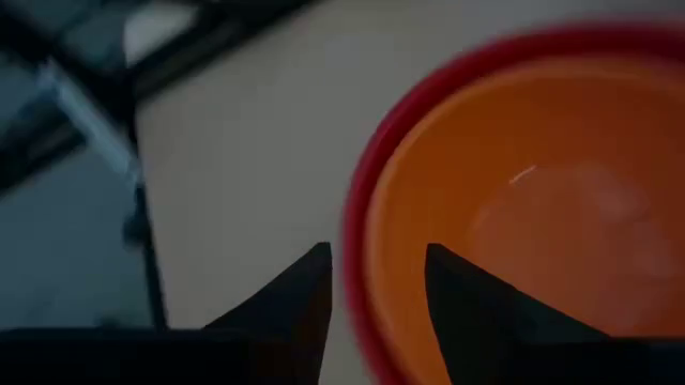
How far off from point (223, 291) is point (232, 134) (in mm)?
181

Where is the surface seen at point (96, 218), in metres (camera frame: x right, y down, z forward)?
(-0.321, 0.032, 0.447)

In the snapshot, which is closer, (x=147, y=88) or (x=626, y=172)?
(x=626, y=172)

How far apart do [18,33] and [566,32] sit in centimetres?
46.5

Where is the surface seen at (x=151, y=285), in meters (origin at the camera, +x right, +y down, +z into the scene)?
(-0.215, 0.102, 0.386)

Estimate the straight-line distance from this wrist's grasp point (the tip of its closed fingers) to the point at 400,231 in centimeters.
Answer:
11.6

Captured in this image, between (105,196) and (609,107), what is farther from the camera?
(105,196)

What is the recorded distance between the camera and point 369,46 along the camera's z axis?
38.7 centimetres

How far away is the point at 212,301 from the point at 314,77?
0.874 ft

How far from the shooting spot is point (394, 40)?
14.92 inches

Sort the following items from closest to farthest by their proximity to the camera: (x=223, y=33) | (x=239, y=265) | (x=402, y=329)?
(x=402, y=329), (x=239, y=265), (x=223, y=33)

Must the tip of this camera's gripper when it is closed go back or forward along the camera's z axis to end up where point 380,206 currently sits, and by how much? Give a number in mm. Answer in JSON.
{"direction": "forward", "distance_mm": 107}

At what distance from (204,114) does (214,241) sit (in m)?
0.167

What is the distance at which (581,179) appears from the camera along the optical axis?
21.5 cm

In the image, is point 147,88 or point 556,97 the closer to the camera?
point 556,97

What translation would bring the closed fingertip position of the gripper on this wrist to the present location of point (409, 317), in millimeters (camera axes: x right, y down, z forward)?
(29, 55, 97)

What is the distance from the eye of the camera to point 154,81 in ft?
1.510

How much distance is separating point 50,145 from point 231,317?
0.603m

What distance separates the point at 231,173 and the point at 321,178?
11.3 centimetres

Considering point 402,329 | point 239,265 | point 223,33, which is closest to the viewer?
point 402,329

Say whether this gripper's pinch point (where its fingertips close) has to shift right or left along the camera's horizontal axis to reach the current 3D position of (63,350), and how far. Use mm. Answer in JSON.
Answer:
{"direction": "left", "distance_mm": 38}

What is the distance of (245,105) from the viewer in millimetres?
420

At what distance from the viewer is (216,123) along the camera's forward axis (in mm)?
426

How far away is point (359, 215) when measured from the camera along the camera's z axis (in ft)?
0.734

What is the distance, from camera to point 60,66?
0.376 m

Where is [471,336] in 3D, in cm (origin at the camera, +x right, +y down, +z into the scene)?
(2.7, 3.0, 7.2)

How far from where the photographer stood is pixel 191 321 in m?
0.352
